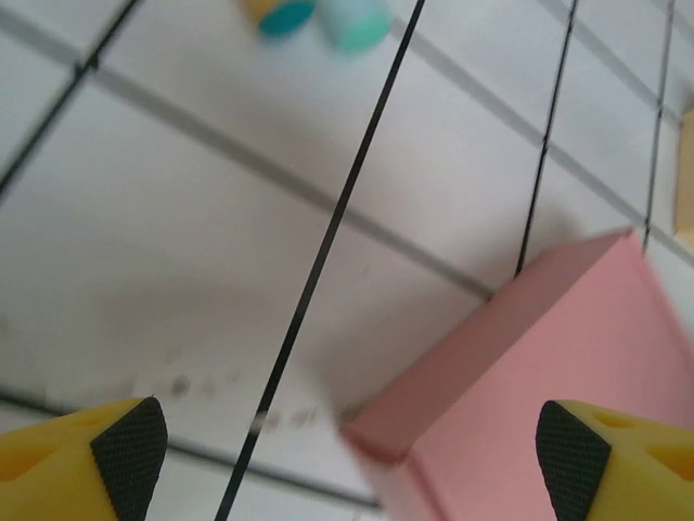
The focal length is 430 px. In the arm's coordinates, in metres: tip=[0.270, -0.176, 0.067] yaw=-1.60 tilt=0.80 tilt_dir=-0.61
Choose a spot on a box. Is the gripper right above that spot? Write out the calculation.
Box: pixel (583, 328)
Going straight down, the gripper lands at: (260, 390)
Offset right in the image: about 0.118 m
Offset up in the image: about 0.021 m
Image right, in the arm's axes = (cos(yaw), sin(yaw)) = (cos(-1.60), sin(-1.60)) = (-0.029, -1.000)
Image up, in the arm's axes = (-sin(yaw), cos(yaw)) = (1.000, -0.029)
Move = offset right * image right + offset up * image up = 0.118 * (-0.029, -1.000) + 0.021 * (1.000, -0.029) = (0.018, -0.119) m
Target = tip + move = (0.270, -0.176) + (0.018, -0.119) = (0.288, -0.295) m
Length of the move = sqrt(0.018^2 + (-0.119)^2) = 0.120 m
Lined up (within 0.02 m)? 0.120 >= 0.02, so no
